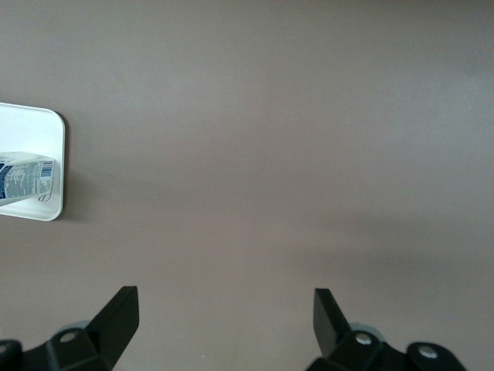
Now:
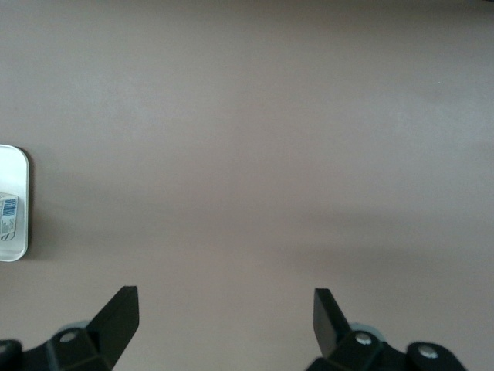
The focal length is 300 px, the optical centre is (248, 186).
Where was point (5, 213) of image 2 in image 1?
[42, 174]
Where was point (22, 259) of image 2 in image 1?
[57, 219]
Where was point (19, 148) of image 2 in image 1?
[57, 113]
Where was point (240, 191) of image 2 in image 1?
[267, 160]
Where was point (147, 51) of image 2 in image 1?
[180, 18]
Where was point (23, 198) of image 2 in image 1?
[59, 161]
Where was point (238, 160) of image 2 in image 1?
[265, 129]
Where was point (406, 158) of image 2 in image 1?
[436, 131]
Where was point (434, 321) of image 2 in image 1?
[457, 299]
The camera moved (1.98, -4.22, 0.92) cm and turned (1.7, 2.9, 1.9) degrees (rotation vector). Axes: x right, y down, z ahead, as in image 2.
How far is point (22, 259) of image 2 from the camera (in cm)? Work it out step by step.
In image 1: (57, 219)
Lens distortion: small
With the camera's turn undone = (57, 219) rotated by (-1.7, -2.9, -1.9) degrees = (35, 236)
Shift in y = 236 - 259 = -23 px
Pixels from centre = 236 - 186 = 50 px
Depth = (focal length · move down - pixels from centre · move ahead) / shift = (300 · (-4.22) - 50 · 0.92) / (-23) = (-1266 - 46) / (-23) = -1312 / (-23) = 57.0 cm
